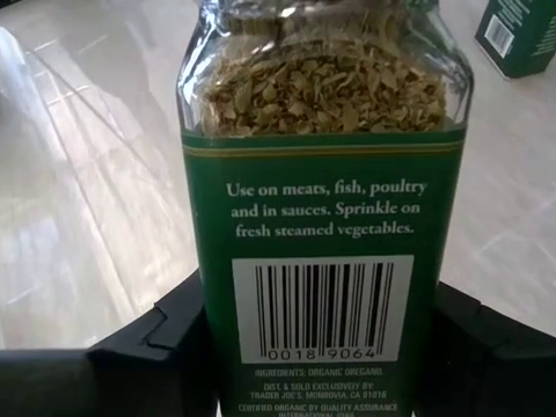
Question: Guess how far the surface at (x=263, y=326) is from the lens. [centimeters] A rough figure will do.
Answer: approx. 7 cm

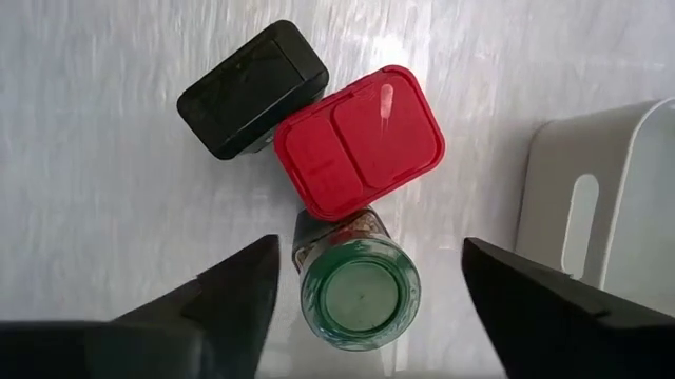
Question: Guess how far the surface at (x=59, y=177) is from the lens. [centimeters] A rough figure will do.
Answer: approx. 20 cm

